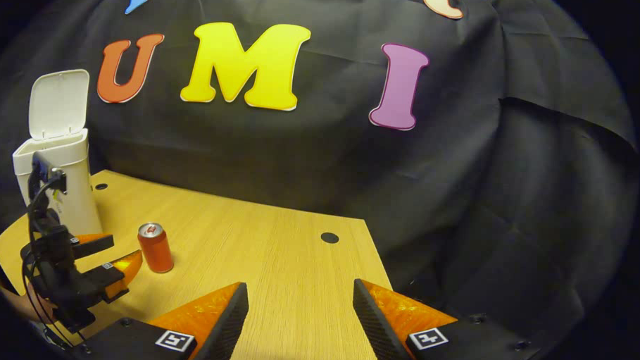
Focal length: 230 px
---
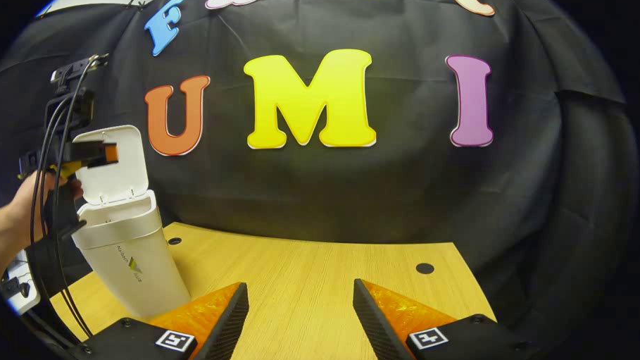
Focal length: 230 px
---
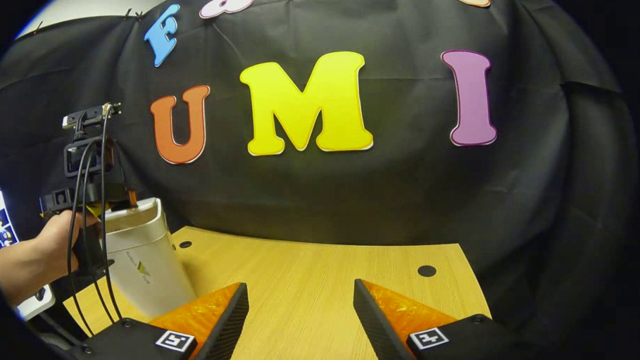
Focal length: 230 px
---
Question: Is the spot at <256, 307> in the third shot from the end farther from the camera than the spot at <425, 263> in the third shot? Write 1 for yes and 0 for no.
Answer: 0

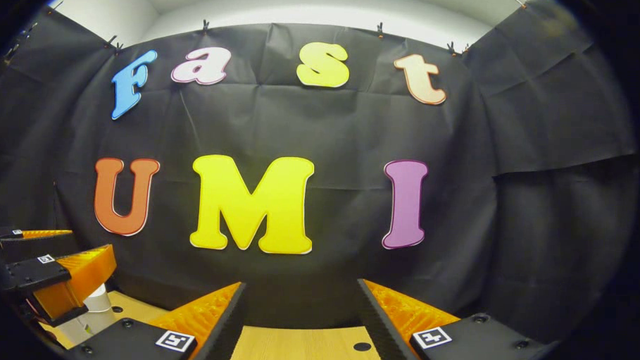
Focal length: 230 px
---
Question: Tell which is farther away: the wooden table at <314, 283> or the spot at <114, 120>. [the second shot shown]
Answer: the spot at <114, 120>

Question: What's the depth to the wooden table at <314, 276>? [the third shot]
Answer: 58.2 centimetres

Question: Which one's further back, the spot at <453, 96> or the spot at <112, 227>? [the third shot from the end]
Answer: the spot at <453, 96>

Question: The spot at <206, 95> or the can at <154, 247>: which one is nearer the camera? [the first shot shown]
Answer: the can at <154, 247>

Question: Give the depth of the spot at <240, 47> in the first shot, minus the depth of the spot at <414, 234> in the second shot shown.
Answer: -15.3 centimetres

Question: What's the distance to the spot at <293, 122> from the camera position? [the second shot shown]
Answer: 58.9 centimetres

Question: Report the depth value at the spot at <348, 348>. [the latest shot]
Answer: 52.4 centimetres

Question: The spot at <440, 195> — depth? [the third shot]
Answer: 58.4 centimetres

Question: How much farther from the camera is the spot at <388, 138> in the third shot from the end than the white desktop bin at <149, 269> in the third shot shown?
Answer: 21.2 centimetres

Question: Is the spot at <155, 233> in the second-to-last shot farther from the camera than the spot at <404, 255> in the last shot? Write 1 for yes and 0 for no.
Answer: 0

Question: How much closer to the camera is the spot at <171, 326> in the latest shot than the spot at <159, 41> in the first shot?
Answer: 39.4 centimetres

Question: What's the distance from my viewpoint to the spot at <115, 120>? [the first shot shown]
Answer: 51.3 centimetres

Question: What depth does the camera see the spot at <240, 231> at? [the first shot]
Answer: 59.3 centimetres

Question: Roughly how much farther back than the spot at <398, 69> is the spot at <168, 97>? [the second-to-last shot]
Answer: 16.6 centimetres

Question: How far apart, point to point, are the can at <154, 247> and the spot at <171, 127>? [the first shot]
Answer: 45.2 centimetres

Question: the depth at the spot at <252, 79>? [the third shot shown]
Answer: 58.6 centimetres

